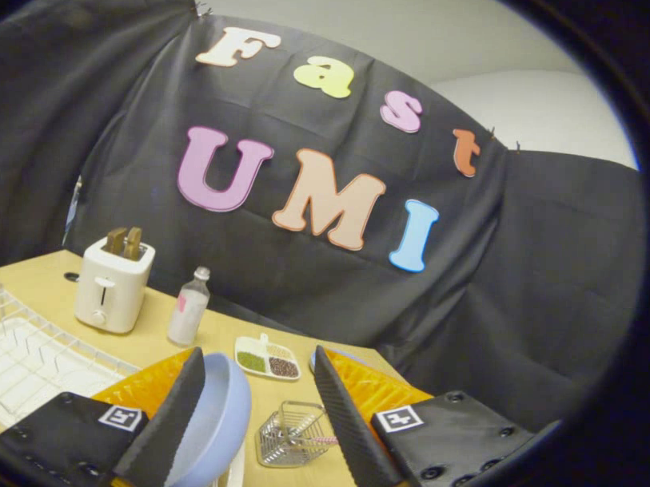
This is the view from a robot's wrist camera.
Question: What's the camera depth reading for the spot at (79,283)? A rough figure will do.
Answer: 304 millimeters.

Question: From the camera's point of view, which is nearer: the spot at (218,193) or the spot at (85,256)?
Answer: The spot at (85,256).

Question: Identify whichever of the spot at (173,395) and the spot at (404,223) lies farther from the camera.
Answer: The spot at (404,223).

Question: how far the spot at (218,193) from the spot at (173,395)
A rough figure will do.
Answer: 794 millimeters.

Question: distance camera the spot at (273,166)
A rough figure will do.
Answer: 811 millimeters.

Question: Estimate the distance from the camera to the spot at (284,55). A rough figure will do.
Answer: 789 millimeters.

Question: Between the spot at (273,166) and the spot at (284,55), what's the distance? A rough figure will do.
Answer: 592 millimeters.

